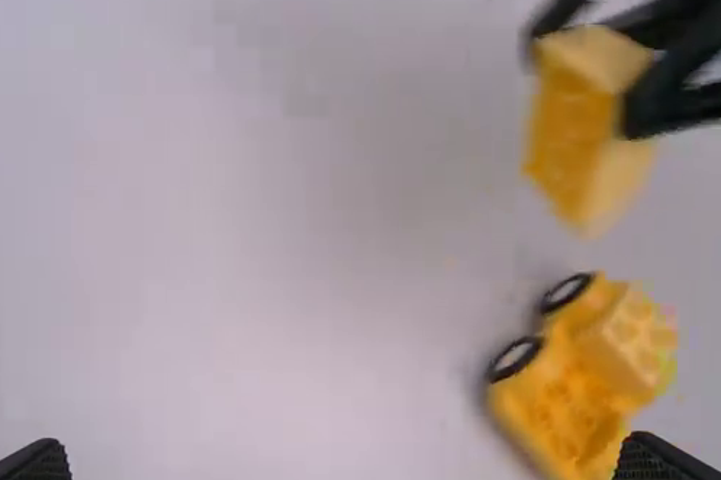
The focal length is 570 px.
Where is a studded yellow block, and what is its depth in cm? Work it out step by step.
Location: (588, 170)
Endpoints: (582, 234), (602, 26)
Size in pixels = √((602 − 582)² + (234 − 26)²) = 209 px
Actual size ≈ 5.7 cm
Depth = focal length × actual size ÷ size in pixels = 570 × 5.7 ÷ 209 = 15.5 cm
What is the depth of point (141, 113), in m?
0.22
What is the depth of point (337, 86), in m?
0.27
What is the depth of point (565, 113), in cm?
14.8
